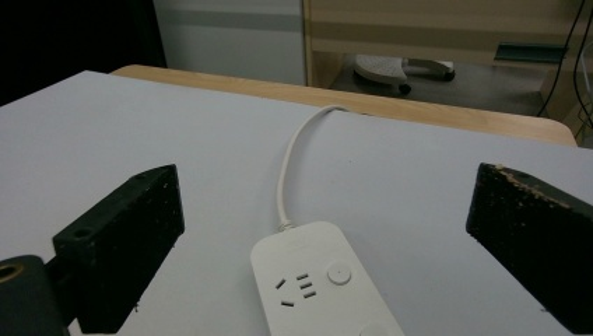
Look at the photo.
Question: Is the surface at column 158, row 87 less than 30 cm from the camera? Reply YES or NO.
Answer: NO

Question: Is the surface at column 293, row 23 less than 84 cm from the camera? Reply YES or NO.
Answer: NO

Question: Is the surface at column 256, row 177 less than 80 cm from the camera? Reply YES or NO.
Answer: YES

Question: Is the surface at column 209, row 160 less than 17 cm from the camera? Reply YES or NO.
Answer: NO

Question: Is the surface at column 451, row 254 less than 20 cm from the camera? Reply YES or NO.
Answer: NO

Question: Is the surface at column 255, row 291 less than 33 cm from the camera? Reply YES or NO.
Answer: YES

